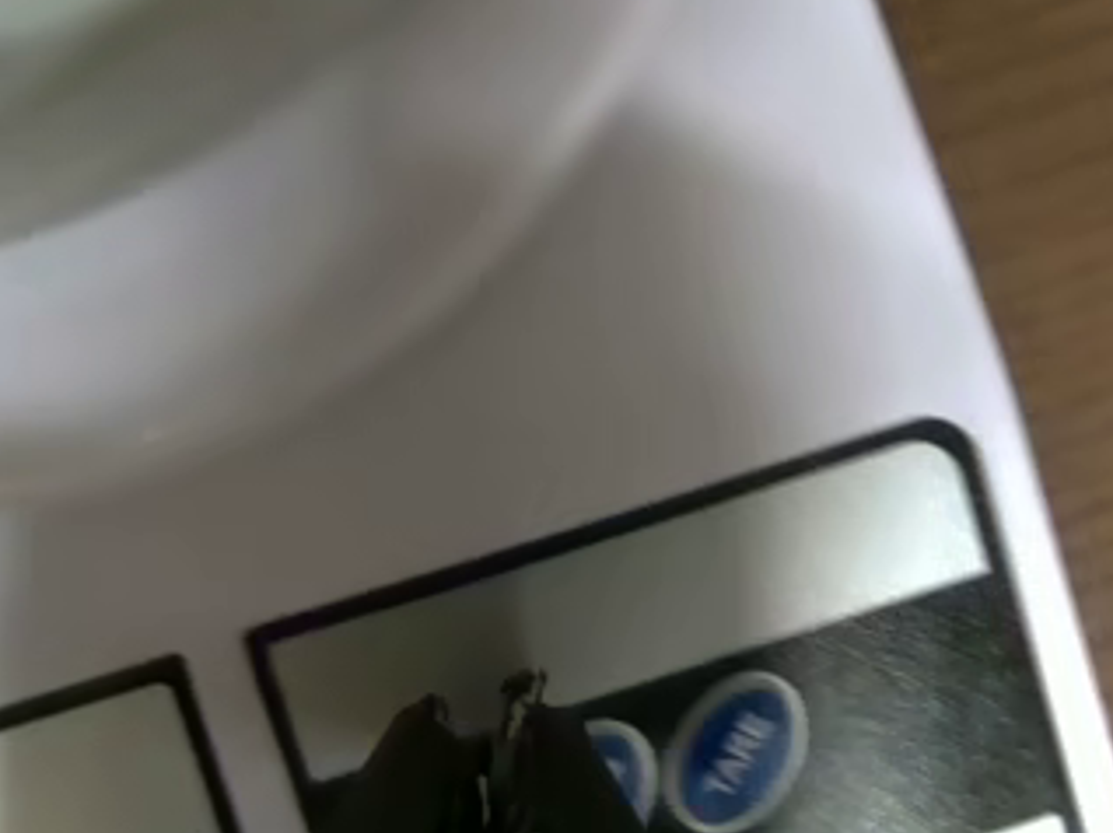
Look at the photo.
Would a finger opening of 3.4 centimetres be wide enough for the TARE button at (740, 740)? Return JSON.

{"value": true}

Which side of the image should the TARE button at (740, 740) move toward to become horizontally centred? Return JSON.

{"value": "left"}

